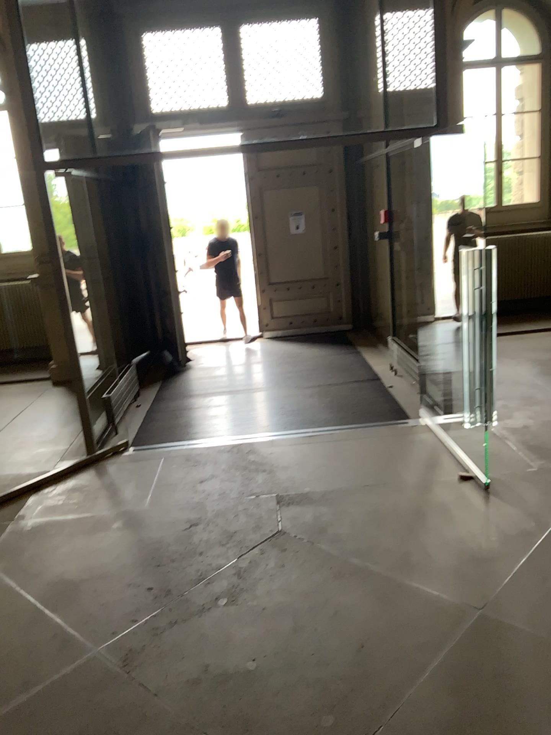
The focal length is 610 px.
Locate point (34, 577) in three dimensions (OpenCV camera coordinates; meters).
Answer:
(-1.36, 1.19, 3.43)

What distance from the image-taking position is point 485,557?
3229 mm

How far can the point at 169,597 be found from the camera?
10.3 ft

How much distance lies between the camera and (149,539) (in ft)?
12.1

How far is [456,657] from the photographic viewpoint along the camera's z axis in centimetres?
255

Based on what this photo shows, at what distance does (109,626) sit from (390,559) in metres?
1.47

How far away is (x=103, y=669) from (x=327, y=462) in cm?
230

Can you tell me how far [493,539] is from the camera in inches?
133

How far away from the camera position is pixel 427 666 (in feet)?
8.27

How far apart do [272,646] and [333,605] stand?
38cm

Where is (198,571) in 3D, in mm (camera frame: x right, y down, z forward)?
(-428, 1121, 3332)

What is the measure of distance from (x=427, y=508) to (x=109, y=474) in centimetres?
241

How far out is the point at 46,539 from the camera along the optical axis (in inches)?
150

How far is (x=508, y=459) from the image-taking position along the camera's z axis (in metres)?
4.38

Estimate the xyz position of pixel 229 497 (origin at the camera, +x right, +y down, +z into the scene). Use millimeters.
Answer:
(-319, 892, 4156)

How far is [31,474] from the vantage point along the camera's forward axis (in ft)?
15.4

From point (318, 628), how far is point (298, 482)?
1.54 metres
